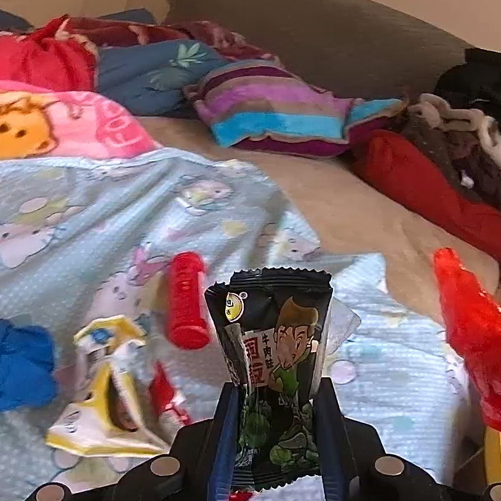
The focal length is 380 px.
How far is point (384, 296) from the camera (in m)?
0.439
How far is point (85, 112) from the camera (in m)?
0.438
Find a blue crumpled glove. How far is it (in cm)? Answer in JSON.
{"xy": [4, 366], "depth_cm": 19.2}
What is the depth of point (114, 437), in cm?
19.7
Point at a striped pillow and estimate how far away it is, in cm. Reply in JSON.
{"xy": [273, 111], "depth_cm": 70.1}
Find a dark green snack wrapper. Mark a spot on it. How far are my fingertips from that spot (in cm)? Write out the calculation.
Where the fingertips would meet: pixel (271, 404), depth ≈ 13.1 cm
Dark green snack wrapper: pixel (275, 345), depth ≈ 11.3 cm
Ahead = object depth - fingertip depth = 11.3 - 13.1 = -1.8 cm
Right of the fingertips ≈ 0.1 cm
Down from the fingertips ≈ -2.3 cm
Total distance = √(ahead² + right² + down²) = √((-1.8)² + 0.1² + (-2.3)²) = 2.9 cm
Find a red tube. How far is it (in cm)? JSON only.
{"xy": [186, 301], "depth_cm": 30.2}
